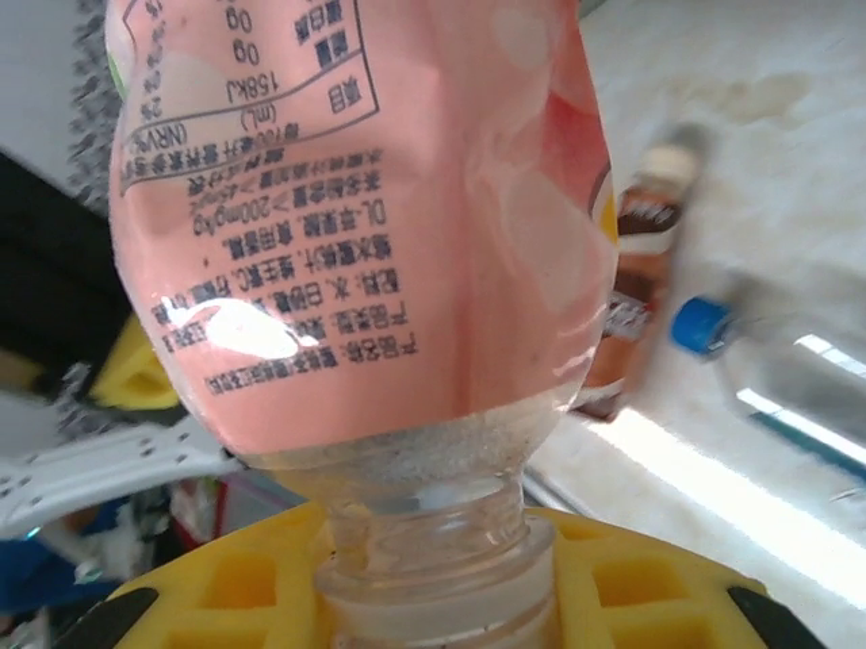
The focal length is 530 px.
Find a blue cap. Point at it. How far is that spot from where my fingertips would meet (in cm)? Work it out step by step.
Where the fingertips would meet: at (436, 531), depth ≈ 9.3 cm
Blue cap: at (701, 321), depth ≈ 27.4 cm
Ahead = object depth - fingertip depth = 27.4 - 9.3 = 18.1 cm
Right of the fingertips ≈ 13.8 cm
Down from the fingertips ≈ -4.0 cm
Total distance = √(ahead² + right² + down²) = √(18.1² + 13.8² + (-4.0)²) = 23.1 cm
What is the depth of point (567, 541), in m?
0.07
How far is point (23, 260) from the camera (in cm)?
15.9
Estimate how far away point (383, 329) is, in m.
0.06
